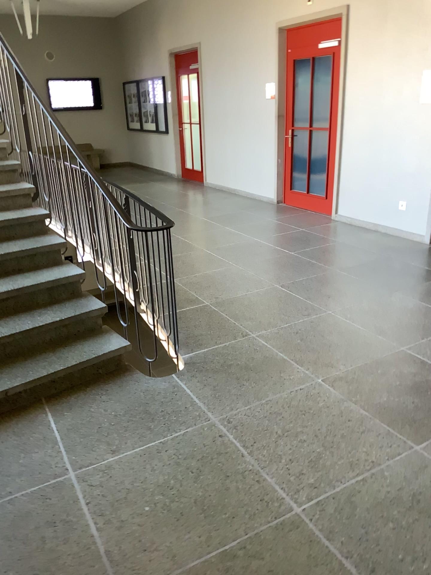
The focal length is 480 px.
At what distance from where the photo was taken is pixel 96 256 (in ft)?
10.2

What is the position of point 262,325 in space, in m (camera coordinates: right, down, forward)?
(0.35, 0.32, 3.42)

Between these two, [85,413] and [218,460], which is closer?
[218,460]

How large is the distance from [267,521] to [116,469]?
0.70 metres

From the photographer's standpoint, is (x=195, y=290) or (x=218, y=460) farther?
(x=195, y=290)

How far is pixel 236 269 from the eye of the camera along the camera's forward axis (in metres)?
4.55

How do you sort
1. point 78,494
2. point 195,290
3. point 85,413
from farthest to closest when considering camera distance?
point 195,290
point 85,413
point 78,494

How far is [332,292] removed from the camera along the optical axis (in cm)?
396

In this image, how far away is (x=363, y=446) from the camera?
86.7 inches

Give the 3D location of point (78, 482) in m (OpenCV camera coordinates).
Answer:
(-0.58, 0.87, 2.05)

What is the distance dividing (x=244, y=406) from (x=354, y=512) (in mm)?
811

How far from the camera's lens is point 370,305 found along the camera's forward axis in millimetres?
3684

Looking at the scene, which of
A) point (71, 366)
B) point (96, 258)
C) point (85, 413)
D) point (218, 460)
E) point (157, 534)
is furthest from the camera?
point (96, 258)

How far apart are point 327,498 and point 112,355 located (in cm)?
152

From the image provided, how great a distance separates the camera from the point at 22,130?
4090 millimetres

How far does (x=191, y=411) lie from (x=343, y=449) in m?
0.79

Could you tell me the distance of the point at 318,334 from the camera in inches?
128

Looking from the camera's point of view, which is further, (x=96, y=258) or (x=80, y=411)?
(x=96, y=258)

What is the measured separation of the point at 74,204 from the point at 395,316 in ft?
7.94

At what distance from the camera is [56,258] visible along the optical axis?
3.45 meters

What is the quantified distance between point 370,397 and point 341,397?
0.51 feet

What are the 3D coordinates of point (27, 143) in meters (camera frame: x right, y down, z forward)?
(-1.65, -1.21, 4.19)

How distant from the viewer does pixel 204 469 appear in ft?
6.90
